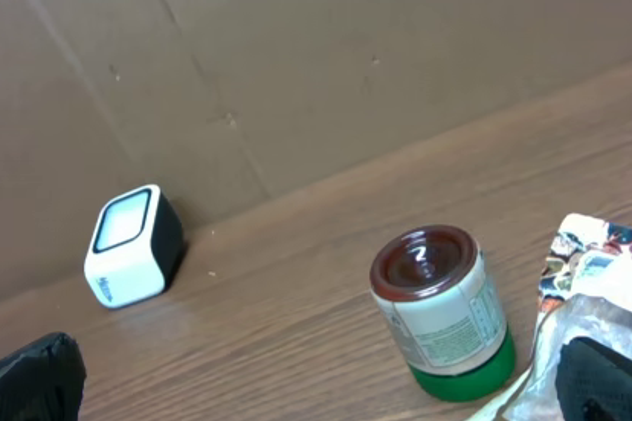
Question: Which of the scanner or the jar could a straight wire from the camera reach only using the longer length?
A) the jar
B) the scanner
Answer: B

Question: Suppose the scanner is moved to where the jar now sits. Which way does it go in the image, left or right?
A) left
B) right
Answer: B

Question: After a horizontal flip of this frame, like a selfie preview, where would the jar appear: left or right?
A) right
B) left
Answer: B

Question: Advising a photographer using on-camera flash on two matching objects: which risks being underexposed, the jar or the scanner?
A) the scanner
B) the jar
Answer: A

